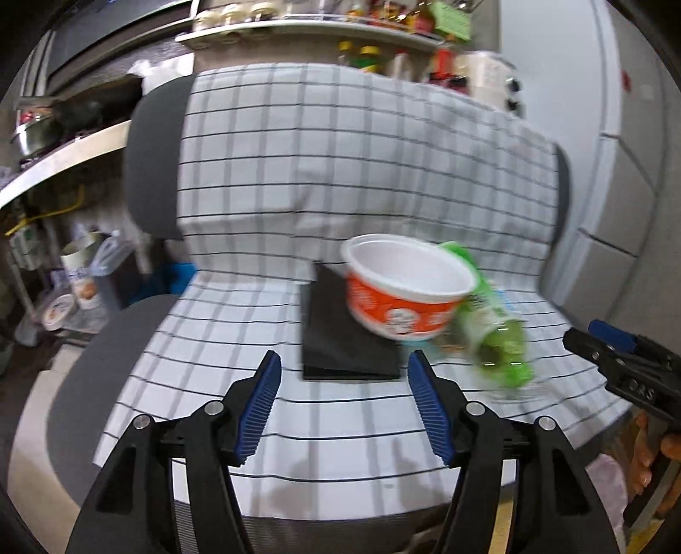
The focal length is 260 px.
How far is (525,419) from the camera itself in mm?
206

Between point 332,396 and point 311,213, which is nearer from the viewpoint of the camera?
point 332,396

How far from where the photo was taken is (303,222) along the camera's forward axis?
34.8 centimetres

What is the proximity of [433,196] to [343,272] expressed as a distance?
18.3cm

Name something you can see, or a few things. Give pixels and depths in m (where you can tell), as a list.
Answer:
- folded black bag [341, 341]: 0.236 m
- green plastic bottle [489, 324]: 0.241 m
- white fridge [616, 148]
- checked cloth [298, 408]: 0.217 m

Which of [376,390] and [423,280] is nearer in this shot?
[376,390]

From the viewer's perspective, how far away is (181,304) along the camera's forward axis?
33.1cm

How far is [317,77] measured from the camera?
27.8cm

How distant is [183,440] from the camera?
0.195 ft

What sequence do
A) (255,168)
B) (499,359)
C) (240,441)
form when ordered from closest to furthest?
(240,441) < (499,359) < (255,168)

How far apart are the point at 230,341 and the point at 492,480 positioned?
0.976 feet

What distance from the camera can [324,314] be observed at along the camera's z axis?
250 millimetres

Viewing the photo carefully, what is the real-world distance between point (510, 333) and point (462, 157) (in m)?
0.274

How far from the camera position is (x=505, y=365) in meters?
0.250

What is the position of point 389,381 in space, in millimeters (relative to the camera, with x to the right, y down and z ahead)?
(46, 89, 245)

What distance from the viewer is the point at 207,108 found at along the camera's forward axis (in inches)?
10.48

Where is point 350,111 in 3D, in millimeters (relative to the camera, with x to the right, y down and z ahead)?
(10, -242, 295)

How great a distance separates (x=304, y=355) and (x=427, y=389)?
151 mm
